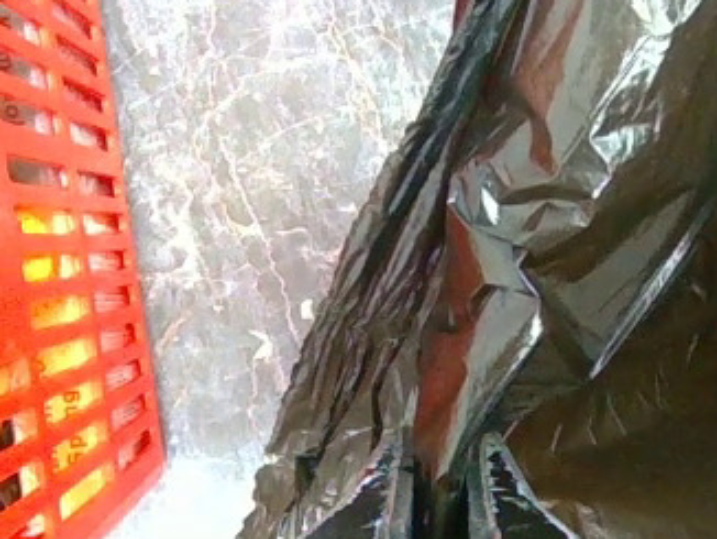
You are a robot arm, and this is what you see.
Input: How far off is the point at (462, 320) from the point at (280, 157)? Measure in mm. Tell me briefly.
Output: 252 millimetres
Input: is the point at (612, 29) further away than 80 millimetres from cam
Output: Yes
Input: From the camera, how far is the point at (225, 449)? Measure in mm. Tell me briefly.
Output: Looks like 372 millimetres.
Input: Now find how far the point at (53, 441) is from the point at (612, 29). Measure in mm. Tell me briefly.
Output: Around 213 millimetres.
